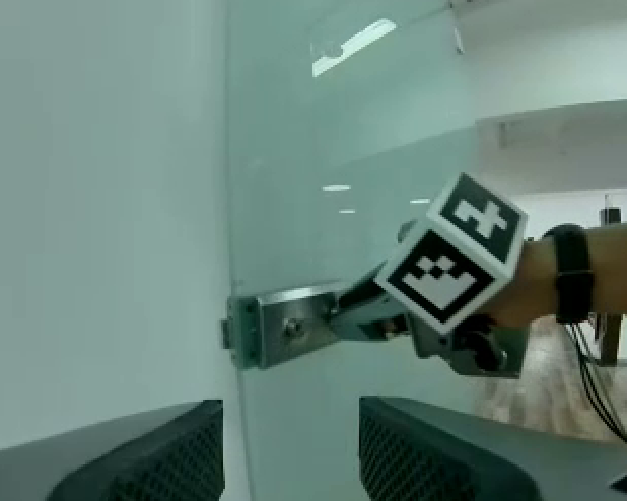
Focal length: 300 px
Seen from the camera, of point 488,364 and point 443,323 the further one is point 488,364.
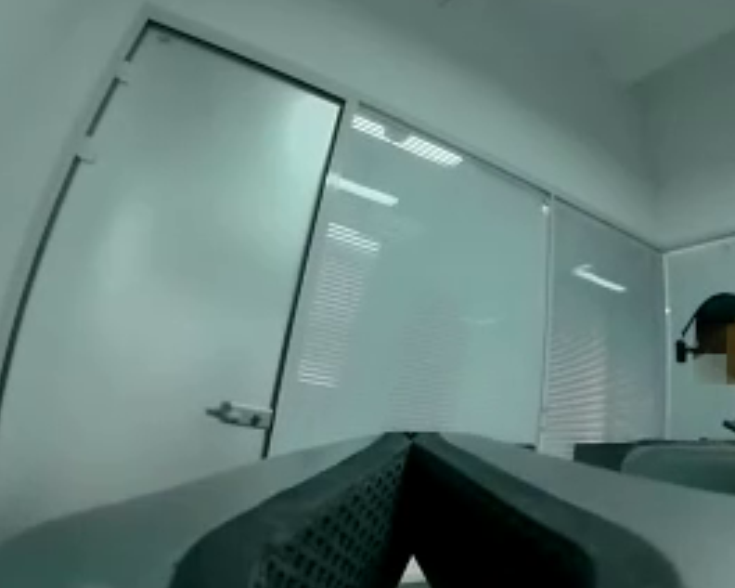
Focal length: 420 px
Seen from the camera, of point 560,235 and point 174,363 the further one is point 560,235.
